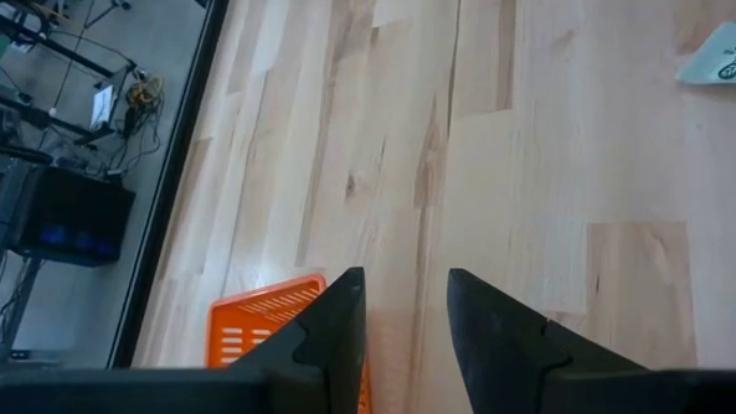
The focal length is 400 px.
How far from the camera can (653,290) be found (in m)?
0.190

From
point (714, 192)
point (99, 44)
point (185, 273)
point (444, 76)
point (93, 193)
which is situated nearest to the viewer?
point (714, 192)

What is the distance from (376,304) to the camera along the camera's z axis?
278mm

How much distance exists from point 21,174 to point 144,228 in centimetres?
233.7

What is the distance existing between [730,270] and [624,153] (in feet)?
0.242

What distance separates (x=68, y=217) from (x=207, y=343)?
7.887ft

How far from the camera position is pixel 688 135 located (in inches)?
7.90

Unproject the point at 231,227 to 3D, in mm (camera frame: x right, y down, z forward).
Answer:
(-137, 21, 402)

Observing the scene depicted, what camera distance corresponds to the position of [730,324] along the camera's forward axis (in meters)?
0.170

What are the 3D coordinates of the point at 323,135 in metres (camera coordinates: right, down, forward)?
(-0.040, -0.064, 0.364)

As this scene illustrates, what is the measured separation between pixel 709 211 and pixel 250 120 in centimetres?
39.8

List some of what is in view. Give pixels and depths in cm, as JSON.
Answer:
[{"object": "tray", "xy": [255, 326], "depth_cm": 30.8}]

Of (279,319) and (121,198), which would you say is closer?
(279,319)

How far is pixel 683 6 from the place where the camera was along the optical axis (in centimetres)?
22.1

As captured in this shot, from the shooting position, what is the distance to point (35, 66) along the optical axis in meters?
3.459

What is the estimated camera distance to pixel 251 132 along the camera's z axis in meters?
0.434

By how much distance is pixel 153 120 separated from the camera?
259.3cm

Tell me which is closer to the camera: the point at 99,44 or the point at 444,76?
the point at 444,76
